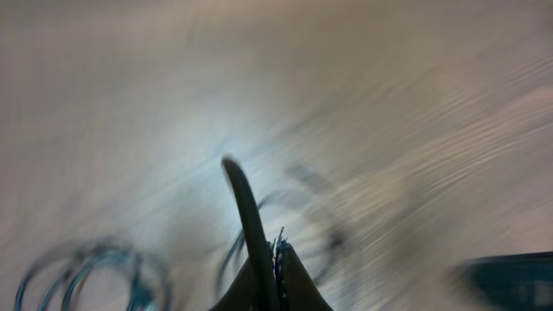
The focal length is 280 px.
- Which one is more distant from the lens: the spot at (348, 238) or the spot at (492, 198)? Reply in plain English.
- The more distant is the spot at (492, 198).
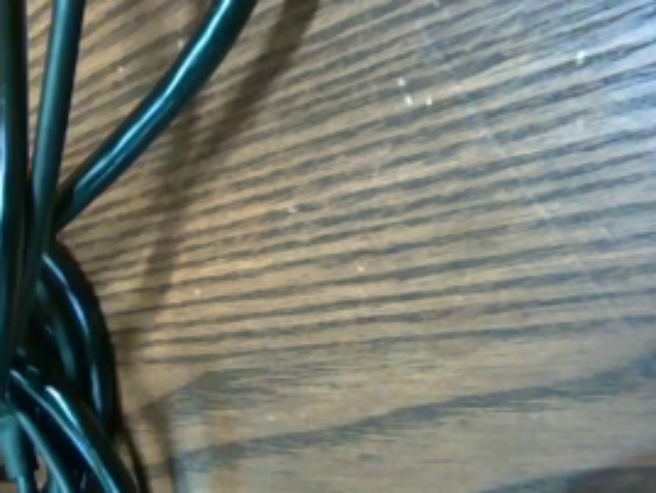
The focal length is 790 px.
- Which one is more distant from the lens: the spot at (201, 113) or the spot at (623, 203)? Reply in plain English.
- The more distant is the spot at (201, 113).
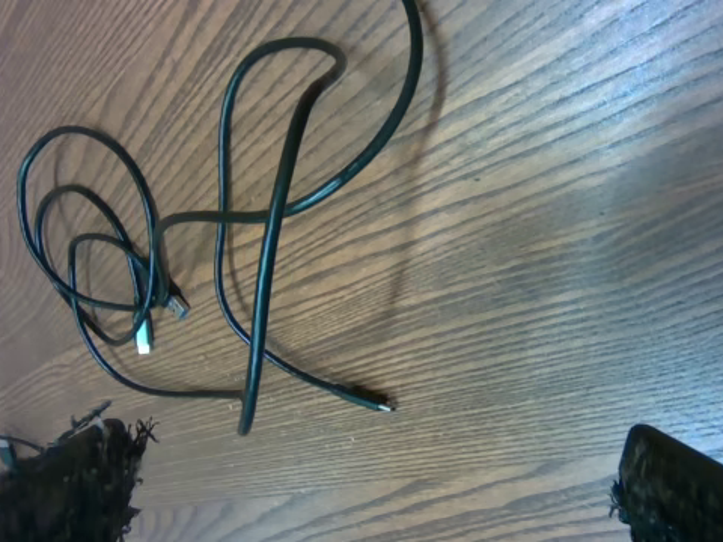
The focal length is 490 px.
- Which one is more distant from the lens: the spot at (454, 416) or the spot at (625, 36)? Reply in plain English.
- The more distant is the spot at (454, 416).
